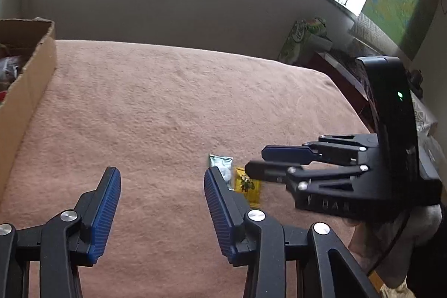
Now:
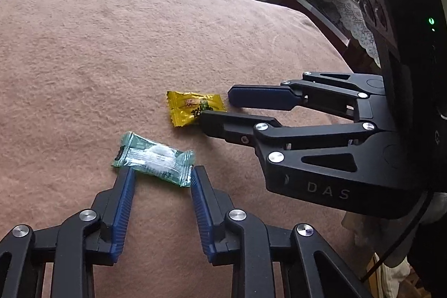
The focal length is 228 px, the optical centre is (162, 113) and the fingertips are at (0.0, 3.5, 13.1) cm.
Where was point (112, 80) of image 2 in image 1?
[189, 124]
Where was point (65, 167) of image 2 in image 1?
[162, 174]
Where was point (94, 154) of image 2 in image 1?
[180, 169]
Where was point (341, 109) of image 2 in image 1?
[346, 161]
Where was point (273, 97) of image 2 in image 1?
[296, 154]
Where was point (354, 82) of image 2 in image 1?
[357, 140]
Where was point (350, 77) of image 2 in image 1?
[355, 137]
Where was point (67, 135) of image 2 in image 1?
[163, 155]
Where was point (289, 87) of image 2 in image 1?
[308, 147]
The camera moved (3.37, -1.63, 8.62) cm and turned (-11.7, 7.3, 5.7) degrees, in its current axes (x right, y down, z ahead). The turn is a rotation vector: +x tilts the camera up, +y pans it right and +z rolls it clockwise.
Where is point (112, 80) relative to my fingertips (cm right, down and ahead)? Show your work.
In image 1: (189, 124)
Lens distortion: small
Corrected for the turn = (189, 124) rotated by (11.7, -7.3, -5.7) degrees = (159, 76)
Parallax in x = 159 − 112 = 47 px
Pixels from centre = 159 − 162 = -3 px
Depth = (focal length × move right − pixels from centre × move ahead) ÷ parallax = (228 × 3.37 − (-3) × 8.62) ÷ 47 = (768.36 − (-25.86)) ÷ 47 = 794.22 ÷ 47 = 16.9 cm
Right of the camera = (x − centre x) × depth ÷ focal length = (112 − 162) × 16.9 ÷ 228 = -3.7 cm
Down from the camera = (y − centre y) × depth ÷ focal length = (80 − 113) × 16.9 ÷ 228 = -2.4 cm
Offset = (right, down, depth) − fingertips = (-3.7, -2.4, 16.9) − (0.0, 3.5, 13.1) = (-3.7, -5.9, 3.8) cm
Between the fingers? no
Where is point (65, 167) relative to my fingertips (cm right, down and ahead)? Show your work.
In image 1: (162, 174)
Lens distortion: too large to triangulate
Depth ≈ 12.0 cm
Right of the camera ≈ -5.6 cm
Down from the camera ≈ 3.1 cm
Offset = (right, down, depth) − fingertips = (-5.6, 3.1, 12.0) − (0.0, 3.5, 13.1) = (-5.6, -0.4, -1.1) cm
Between the fingers? no
